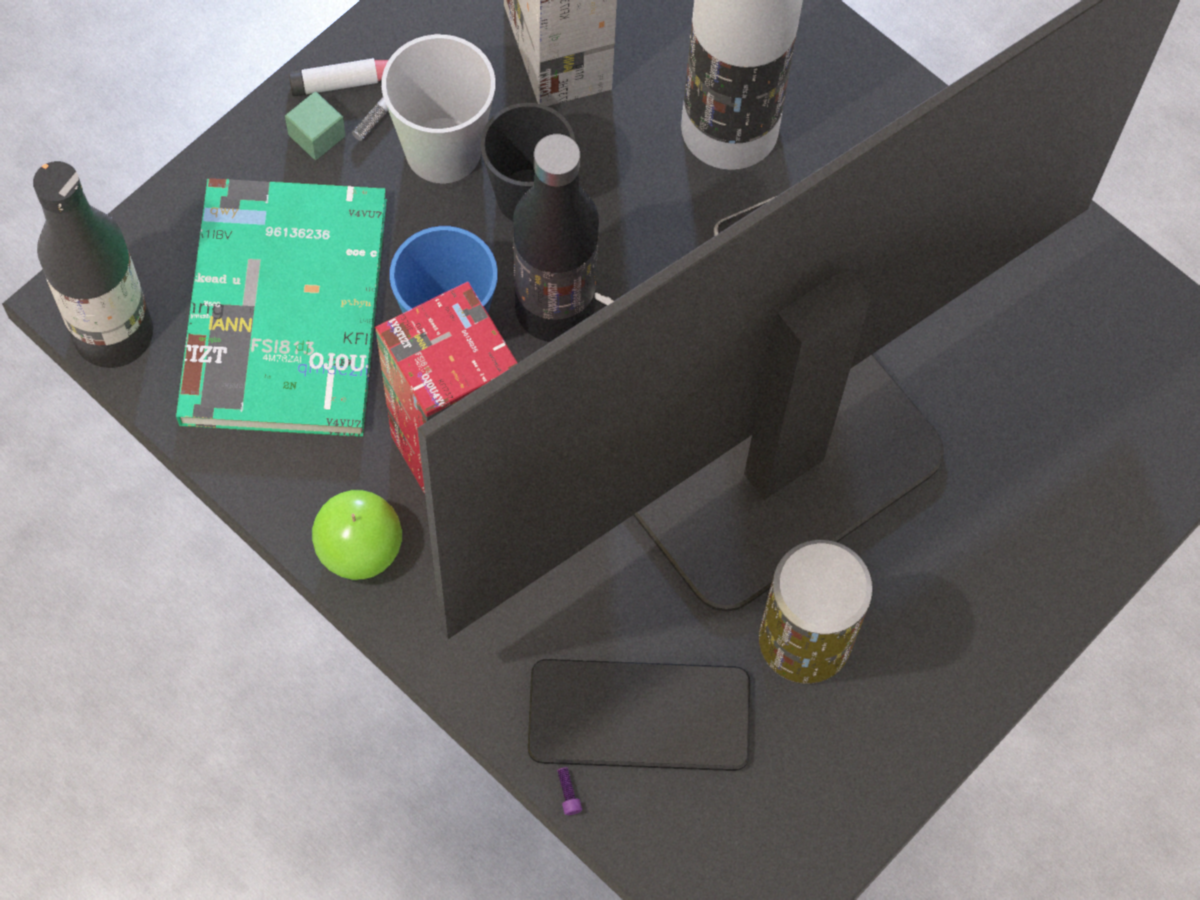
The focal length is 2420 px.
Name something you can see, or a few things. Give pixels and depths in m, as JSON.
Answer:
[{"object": "bolt", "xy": [568, 793], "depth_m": 1.667}, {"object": "can", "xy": [814, 611], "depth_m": 1.603}]

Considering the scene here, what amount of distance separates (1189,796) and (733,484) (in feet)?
3.462

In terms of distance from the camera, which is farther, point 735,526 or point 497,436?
point 735,526

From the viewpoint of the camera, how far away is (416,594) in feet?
5.674

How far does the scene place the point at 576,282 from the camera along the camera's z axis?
172.4 centimetres

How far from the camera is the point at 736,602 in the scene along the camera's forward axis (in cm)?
172.2

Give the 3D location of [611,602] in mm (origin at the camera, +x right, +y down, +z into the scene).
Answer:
(8, 109, 1731)

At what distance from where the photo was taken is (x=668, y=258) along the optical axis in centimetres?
183.7

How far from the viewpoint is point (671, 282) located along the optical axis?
4.445ft

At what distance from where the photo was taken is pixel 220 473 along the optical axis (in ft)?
5.779

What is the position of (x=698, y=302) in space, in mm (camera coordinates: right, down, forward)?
(57, -86, 1409)

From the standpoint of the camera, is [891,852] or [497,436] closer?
[497,436]

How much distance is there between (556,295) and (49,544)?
3.693 ft

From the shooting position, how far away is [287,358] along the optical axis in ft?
5.835

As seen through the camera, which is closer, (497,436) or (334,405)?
(497,436)

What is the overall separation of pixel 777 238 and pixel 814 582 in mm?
297

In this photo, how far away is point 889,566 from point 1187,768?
3.267 feet

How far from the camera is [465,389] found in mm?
1586
